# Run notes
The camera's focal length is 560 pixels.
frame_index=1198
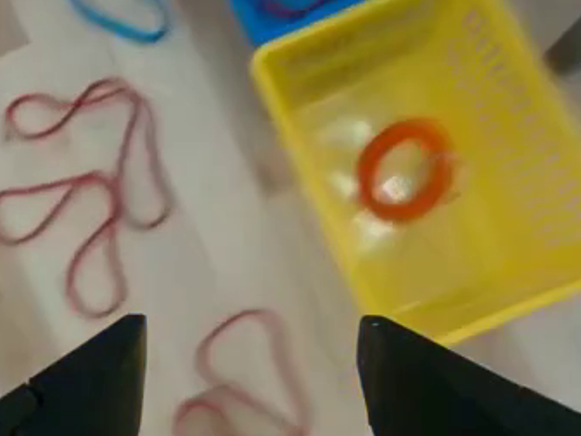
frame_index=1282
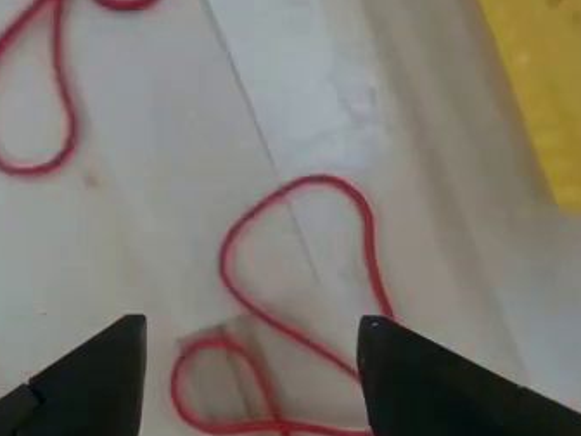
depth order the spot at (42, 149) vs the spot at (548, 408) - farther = The spot at (42, 149)
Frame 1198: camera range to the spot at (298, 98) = 30.7 centimetres
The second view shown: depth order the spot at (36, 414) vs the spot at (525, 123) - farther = The spot at (525, 123)
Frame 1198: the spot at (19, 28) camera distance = 32.0 centimetres
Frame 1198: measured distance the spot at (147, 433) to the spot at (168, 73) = 19.9 centimetres
